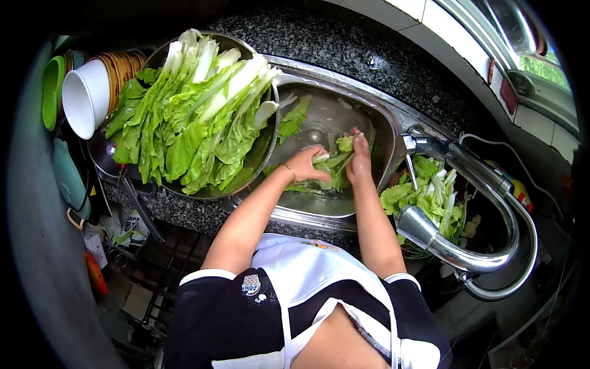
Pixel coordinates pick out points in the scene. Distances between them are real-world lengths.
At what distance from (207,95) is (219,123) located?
4.7cm

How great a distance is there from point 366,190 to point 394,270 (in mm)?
191

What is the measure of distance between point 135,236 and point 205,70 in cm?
116.6

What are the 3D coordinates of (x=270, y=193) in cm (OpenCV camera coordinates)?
(-5.3, 1.9, 40.1)

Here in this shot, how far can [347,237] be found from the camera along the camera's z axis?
51.6 cm

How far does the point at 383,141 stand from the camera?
17.58 inches

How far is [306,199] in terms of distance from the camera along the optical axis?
55.1 cm

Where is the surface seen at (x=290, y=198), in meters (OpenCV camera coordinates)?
(-0.012, 0.039, 0.545)

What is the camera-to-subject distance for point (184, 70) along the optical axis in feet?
0.645

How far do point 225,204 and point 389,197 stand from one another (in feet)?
1.337

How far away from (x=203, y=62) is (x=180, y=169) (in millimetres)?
165

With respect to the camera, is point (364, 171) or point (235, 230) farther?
point (364, 171)

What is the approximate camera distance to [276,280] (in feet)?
0.685

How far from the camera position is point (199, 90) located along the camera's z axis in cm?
21.5

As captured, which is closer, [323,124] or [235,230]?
[235,230]

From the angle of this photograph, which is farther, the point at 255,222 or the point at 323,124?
the point at 323,124

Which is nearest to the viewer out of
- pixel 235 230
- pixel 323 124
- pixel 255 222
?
pixel 235 230

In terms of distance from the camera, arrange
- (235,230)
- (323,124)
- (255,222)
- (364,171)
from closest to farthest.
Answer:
(235,230), (255,222), (364,171), (323,124)

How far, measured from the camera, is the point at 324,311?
7.62 inches

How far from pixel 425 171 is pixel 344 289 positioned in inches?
13.08

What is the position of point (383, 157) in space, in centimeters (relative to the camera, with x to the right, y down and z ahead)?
(23.6, -7.5, 46.6)

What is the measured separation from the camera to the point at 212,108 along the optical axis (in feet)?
0.742

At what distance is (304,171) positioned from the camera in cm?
43.9
